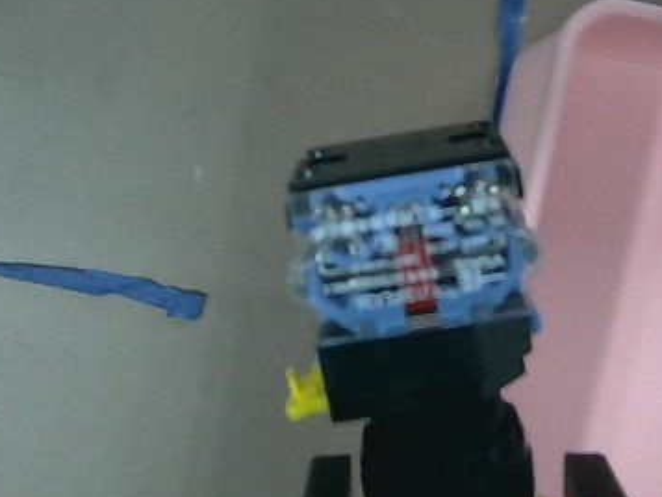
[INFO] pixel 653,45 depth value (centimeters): 28.9
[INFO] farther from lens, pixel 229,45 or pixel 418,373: pixel 229,45
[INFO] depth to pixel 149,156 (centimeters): 32.5
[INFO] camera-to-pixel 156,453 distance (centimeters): 35.2
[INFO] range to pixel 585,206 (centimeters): 32.4
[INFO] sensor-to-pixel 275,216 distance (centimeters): 33.0
